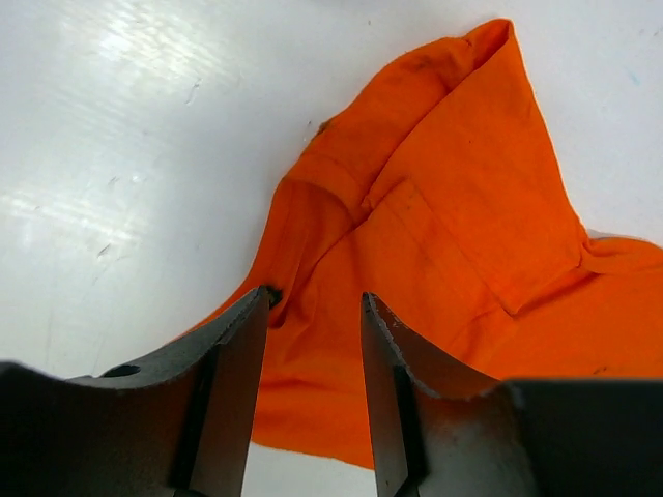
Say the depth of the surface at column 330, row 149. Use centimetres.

23.4

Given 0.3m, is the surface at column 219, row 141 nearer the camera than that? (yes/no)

Yes.

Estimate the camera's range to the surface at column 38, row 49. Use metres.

0.188

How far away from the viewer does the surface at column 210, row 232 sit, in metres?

0.239

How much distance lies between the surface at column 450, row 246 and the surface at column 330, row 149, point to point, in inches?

4.4

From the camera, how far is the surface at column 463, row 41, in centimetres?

23.3

